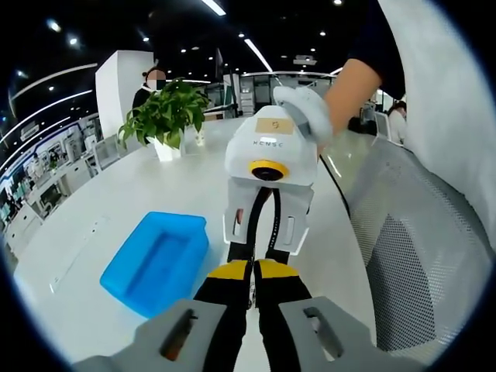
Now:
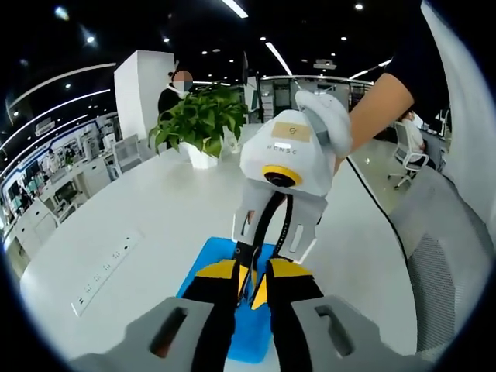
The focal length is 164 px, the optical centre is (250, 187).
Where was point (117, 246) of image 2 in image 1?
[87, 230]
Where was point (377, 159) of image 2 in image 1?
[358, 152]
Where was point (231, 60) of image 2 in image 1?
[210, 58]
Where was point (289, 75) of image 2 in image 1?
[269, 71]
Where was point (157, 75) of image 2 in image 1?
[136, 74]
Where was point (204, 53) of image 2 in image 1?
[183, 51]
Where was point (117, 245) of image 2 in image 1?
[88, 230]
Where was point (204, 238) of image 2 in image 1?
hidden
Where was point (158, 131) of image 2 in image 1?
[126, 127]
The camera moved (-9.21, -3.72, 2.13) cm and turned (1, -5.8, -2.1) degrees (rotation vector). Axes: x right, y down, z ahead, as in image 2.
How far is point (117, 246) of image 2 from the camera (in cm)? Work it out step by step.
In image 1: (87, 230)
Lens distortion: too large to triangulate
Depth ~ 28.8 cm
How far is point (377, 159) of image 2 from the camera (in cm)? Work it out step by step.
In image 1: (358, 152)
Lens distortion: too large to triangulate
Depth ~ 257.7 cm
